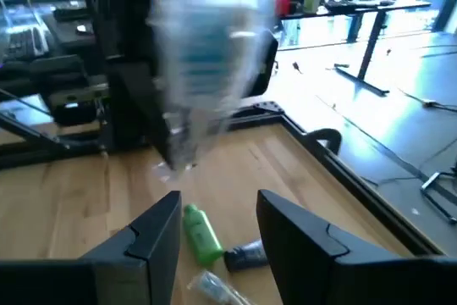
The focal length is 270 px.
Question: how far till the fingertips are even with the green bottle near [200, 235]
Round it. Spell it out.
Answer: twenty-two centimetres

Question: Where do I need to move, side to side and up and down, to be pointing at the green bottle near [200, 235]? Round it. Spell it out.
Answer: left one centimetre / down nineteen centimetres

